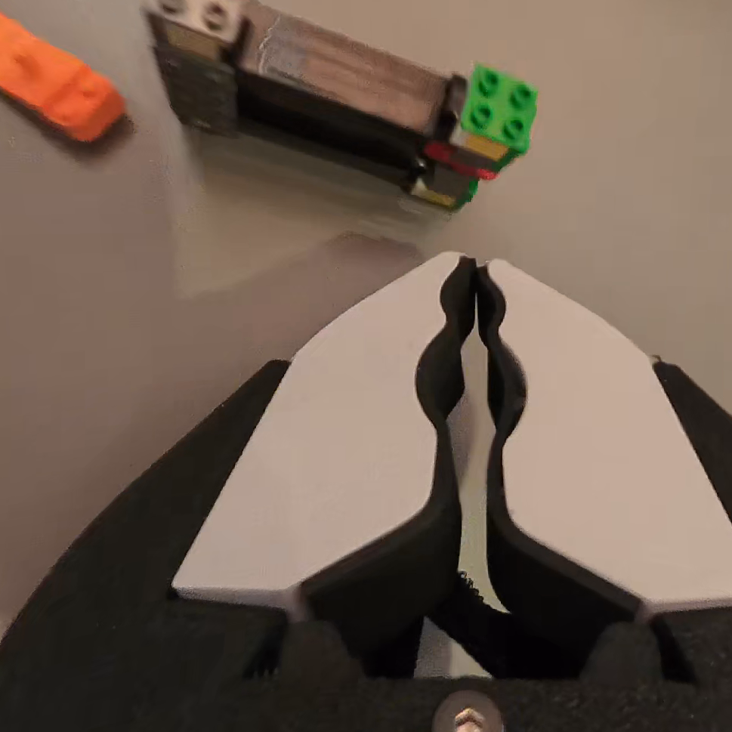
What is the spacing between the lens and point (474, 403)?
0.18 m

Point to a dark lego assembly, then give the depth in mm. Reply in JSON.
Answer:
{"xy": [335, 90], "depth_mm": 129}

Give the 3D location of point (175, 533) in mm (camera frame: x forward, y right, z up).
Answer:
(76, -20, -18)

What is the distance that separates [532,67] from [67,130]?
135 millimetres

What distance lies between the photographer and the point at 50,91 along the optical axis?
15.6 centimetres

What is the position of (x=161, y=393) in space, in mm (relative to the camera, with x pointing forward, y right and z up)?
(169, -49, -6)

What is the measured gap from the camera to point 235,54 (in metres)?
0.13

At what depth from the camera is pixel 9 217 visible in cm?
16.5

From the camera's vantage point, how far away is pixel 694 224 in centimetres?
19.4

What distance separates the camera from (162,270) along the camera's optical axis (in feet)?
0.56

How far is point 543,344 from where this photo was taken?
0.10 meters

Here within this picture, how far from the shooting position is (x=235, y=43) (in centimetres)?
12.6
